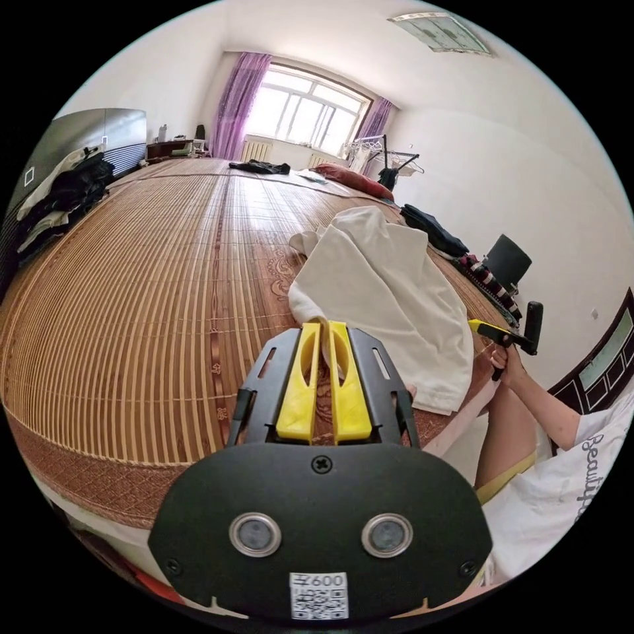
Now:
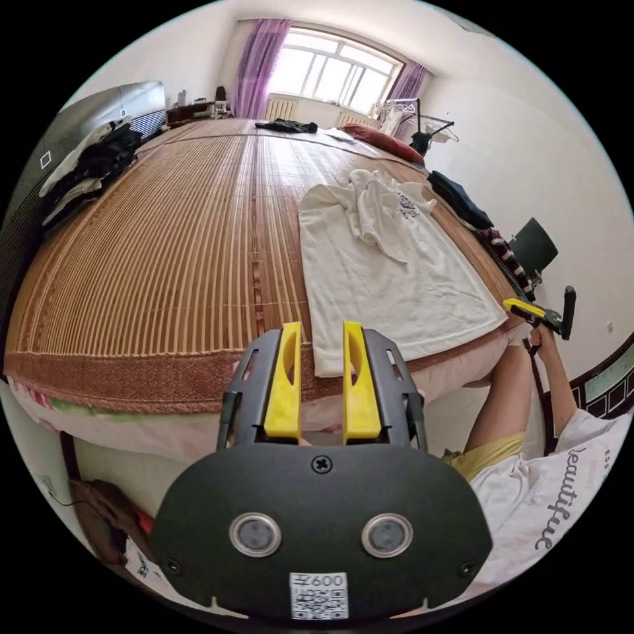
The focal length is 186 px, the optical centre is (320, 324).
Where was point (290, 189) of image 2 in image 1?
[260, 233]
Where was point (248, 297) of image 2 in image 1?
[206, 386]
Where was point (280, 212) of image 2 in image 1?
[247, 263]
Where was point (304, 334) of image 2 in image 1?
hidden
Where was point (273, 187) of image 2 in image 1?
[241, 231]
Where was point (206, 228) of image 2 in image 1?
[158, 285]
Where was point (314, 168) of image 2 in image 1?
[286, 209]
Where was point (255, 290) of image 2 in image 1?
[215, 376]
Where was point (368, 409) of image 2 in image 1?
moved
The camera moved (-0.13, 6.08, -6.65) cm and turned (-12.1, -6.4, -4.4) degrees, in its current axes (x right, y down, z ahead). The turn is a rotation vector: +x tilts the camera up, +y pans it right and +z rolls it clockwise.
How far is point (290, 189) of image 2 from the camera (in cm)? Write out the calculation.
Same point in image 1: (260, 233)
Lens distortion: too large to triangulate
Estimated depth ≈ 44.6 cm
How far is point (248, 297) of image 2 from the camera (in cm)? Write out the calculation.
Same point in image 1: (206, 386)
Lens distortion: too large to triangulate
Estimated depth ≈ 26.8 cm
